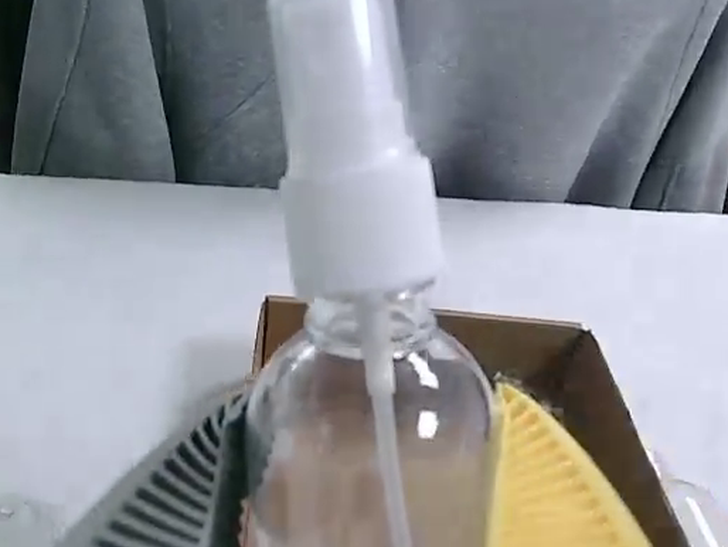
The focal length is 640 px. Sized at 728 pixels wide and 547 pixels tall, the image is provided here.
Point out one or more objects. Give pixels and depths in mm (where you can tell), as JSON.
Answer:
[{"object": "grey fabric-covered seat", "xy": [452, 65], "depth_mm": 477}, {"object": "clear bottle", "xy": [357, 475]}]

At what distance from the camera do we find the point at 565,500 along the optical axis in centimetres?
8.9

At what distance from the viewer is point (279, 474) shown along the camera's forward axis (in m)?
0.102

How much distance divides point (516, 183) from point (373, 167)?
0.467 m

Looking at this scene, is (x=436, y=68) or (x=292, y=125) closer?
(x=292, y=125)

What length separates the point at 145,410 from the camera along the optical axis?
0.300m

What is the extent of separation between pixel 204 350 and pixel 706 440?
26.0cm

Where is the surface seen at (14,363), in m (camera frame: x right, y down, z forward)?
(-0.174, 0.045, 0.313)

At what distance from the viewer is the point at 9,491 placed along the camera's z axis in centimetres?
25.9

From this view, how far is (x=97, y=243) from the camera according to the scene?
0.395 m

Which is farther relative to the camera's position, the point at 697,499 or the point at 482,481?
the point at 697,499

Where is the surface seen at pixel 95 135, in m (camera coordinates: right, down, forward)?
(-0.211, -0.108, 0.497)

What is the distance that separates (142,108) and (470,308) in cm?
29.8

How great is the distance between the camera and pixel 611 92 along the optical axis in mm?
503

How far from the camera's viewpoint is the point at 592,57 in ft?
1.574

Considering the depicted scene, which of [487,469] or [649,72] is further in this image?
[649,72]

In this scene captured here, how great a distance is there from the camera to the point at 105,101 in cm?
48.3

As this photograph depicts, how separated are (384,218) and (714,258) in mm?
450
